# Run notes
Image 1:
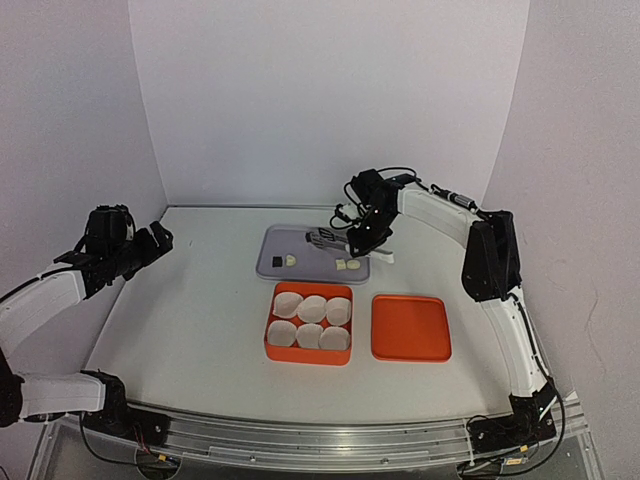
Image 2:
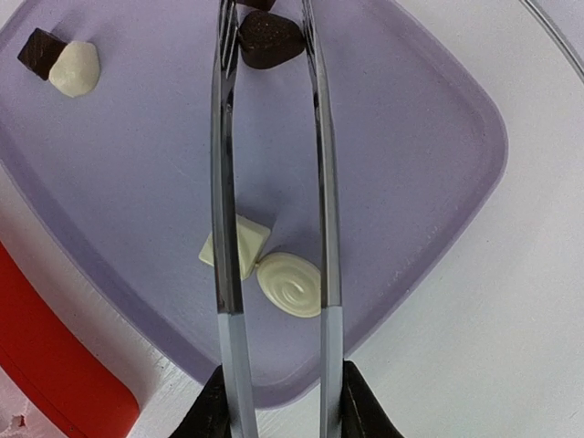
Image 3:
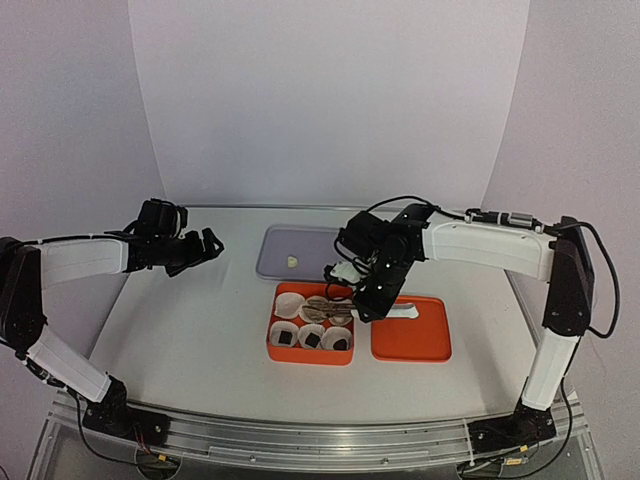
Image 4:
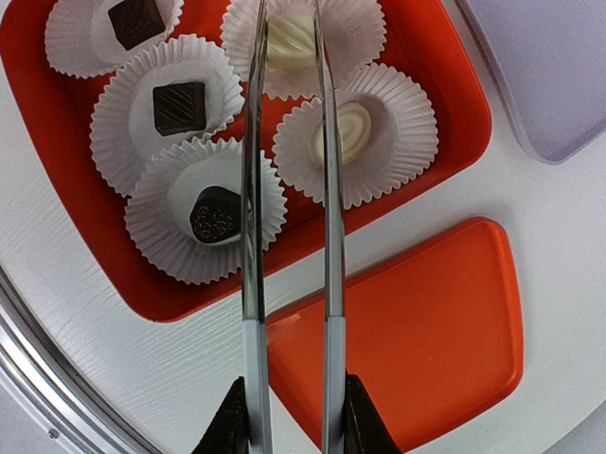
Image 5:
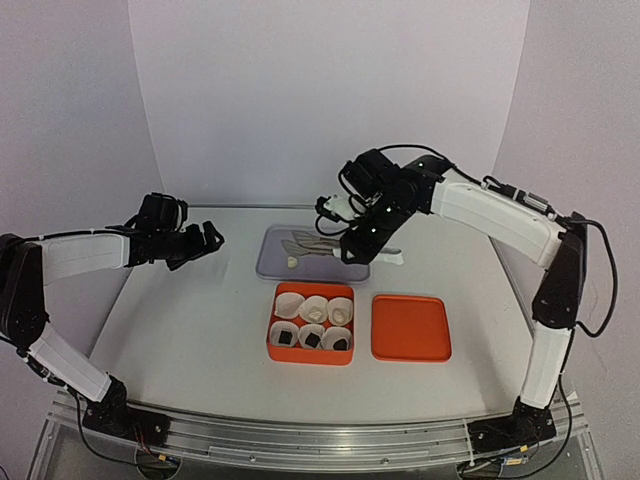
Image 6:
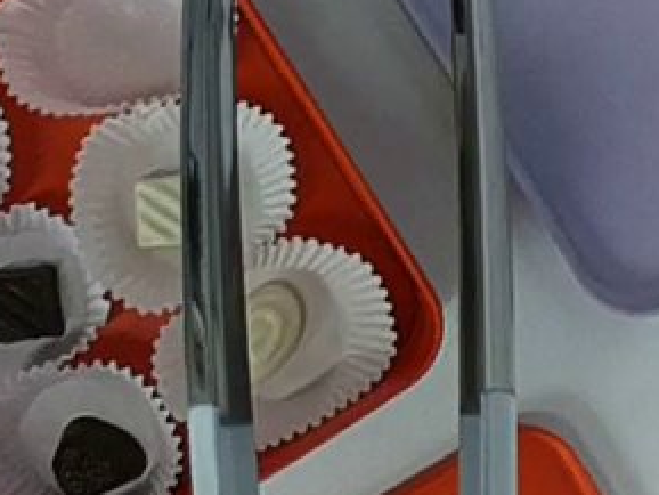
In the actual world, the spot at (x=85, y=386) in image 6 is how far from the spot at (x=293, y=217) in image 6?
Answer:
Straight line: 99 millimetres.
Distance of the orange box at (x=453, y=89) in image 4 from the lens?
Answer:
It's about 136 millimetres away.
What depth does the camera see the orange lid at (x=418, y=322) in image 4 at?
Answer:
It's roughly 208 millimetres from the lens.
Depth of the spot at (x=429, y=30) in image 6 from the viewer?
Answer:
Approximately 283 millimetres.
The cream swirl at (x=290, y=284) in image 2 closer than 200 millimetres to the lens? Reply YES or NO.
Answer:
YES
